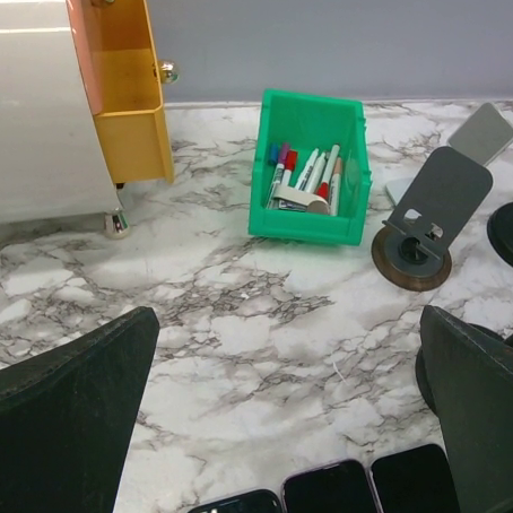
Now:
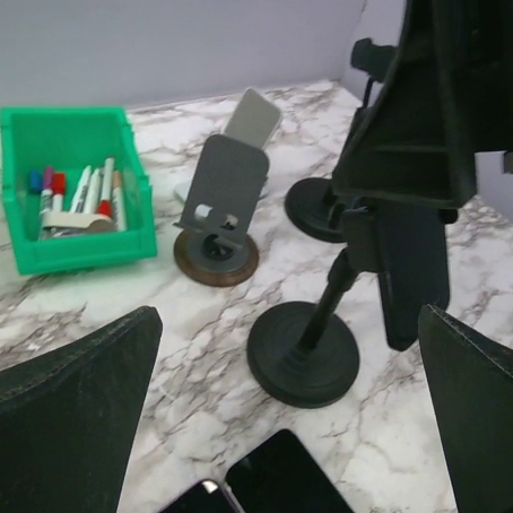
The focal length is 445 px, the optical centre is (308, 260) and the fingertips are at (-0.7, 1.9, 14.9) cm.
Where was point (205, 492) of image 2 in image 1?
[351, 470]
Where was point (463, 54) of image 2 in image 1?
out of view
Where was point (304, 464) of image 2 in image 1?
[446, 485]
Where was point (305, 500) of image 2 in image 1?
out of view
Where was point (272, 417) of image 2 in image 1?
[426, 428]
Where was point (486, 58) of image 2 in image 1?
out of view
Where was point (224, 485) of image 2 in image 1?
[368, 471]
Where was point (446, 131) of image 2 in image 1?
out of view
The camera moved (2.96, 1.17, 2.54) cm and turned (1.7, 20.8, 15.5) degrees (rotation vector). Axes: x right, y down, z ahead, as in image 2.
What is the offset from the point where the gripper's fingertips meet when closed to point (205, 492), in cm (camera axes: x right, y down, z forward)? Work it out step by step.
In image 1: (351, 470)
Lens distortion: too large to triangulate
Estimated depth ≈ 32.6 cm
Right of the camera ≈ -7.7 cm
Down from the camera ≈ 17.1 cm
Offset = (right, down, depth) - fingertips = (-7.7, 17.1, 32.6) - (-0.7, 1.9, 14.9) = (-7.0, 15.2, 17.7) cm
Would closing now pinch that exact spot? no
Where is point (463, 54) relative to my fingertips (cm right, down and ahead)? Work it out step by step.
In image 1: out of view, so can't triangulate
Estimated depth ≈ 15.7 cm
Right of the camera = (x - centre x) · depth / focal length = (463 - 308) · 15.7 / 445 = 5.5 cm
Down from the camera = (y - centre y) · depth / focal length = (54 - 260) · 15.7 / 445 = -7.3 cm
Offset = (right, down, depth) - fingertips = (5.5, -7.3, 15.7) - (-0.7, 1.9, 14.9) = (6.2, -9.2, 0.8) cm
Would closing now pinch that exact spot? no
